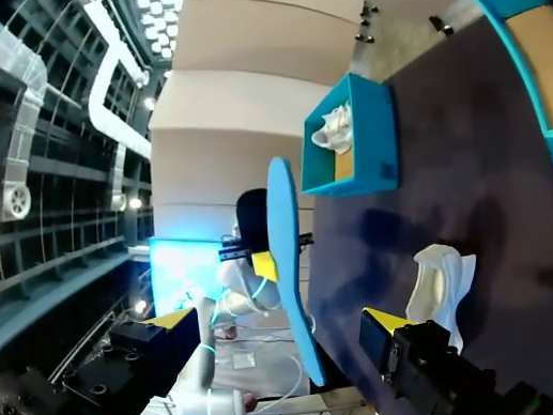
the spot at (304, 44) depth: 1.8m
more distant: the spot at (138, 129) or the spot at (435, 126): the spot at (138, 129)
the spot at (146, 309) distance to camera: 5.8m
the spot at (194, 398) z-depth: 0.4m
